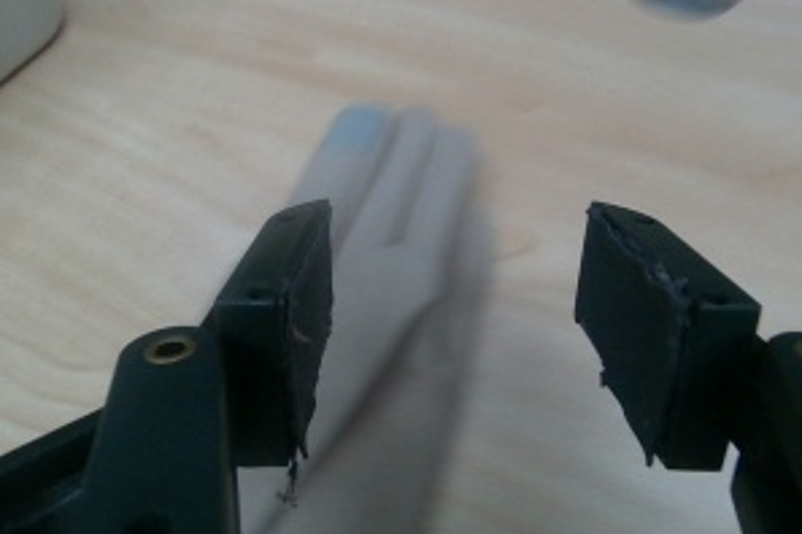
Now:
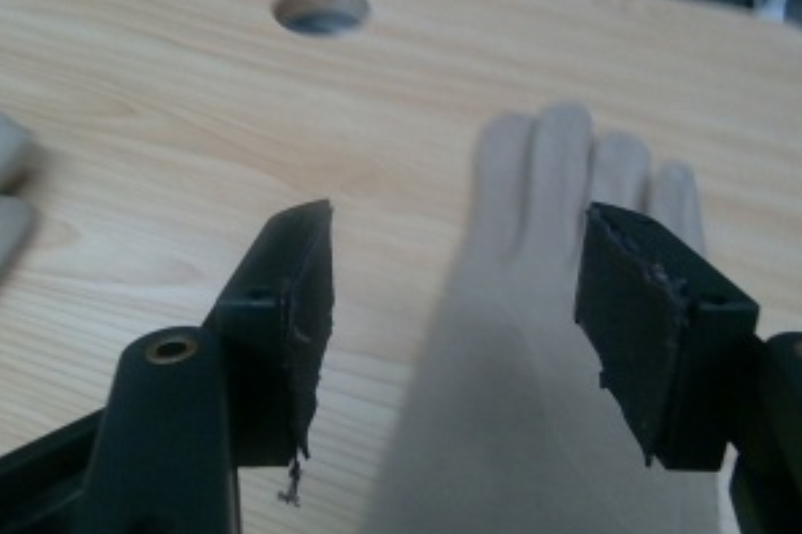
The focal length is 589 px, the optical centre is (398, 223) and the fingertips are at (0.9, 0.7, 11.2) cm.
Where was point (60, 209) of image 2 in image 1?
[516, 215]
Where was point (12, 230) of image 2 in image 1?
[481, 239]
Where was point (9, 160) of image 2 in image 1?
[469, 163]
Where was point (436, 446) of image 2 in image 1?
out of view
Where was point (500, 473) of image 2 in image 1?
out of view
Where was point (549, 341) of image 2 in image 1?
out of view
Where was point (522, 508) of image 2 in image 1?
out of view
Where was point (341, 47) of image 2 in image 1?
[725, 32]
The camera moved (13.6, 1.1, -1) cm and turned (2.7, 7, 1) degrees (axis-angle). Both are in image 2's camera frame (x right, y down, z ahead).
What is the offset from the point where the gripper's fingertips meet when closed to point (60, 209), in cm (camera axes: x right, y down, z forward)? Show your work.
Same point in image 1: (516, 215)
Lens distortion: small
Corrected for the turn = (516, 215) rotated by (-2.7, -7, -1) degrees = (443, 241)
Parallax in x = 443 - 60 = 383 px
Pixels from centre = 443 - 398 = 45 px
Depth = (focal length × move right - pixels from centre × move ahead) / parallax = (589 × 13.6 - 45 × (-1)) / 383 = (8010.4 - (-45)) / 383 = 8055.4 / 383 = 21.0 cm
Right of the camera = (x - centre x) × depth / focal length = (60 - 398) × 21.0 / 589 = -12.1 cm
Down from the camera = (y - centre y) × depth / focal length = (209 - 223) × 21.0 / 589 = -0.5 cm
Offset = (right, down, depth) - fingertips = (-12.1, -0.5, 21.0) - (0.9, 0.7, 11.2) = (-13.0, -1.2, 9.8) cm
Would the fingertips close on that exact spot? no
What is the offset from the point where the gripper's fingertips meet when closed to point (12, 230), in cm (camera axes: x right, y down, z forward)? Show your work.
Same point in image 1: (481, 239)
Lens distortion: small
Corrected for the turn = (481, 239) rotated by (-2.7, -7, -1) degrees = (409, 266)
Parallax in x = 409 - 12 = 397 px
Pixels from centre = 409 - 398 = 11 px
Depth = (focal length × move right - pixels from centre × move ahead) / parallax = (589 × 13.6 - 11 × (-1)) / 397 = (8010.4 - (-11)) / 397 = 8021.4 / 397 = 20.2 cm
Right of the camera ≈ -13.4 cm
Down from the camera ≈ 0.3 cm
Offset = (right, down, depth) - fingertips = (-13.4, 0.3, 20.2) - (0.9, 0.7, 11.2) = (-14.3, -0.4, 9.0) cm
Would the fingertips close on that exact spot? no
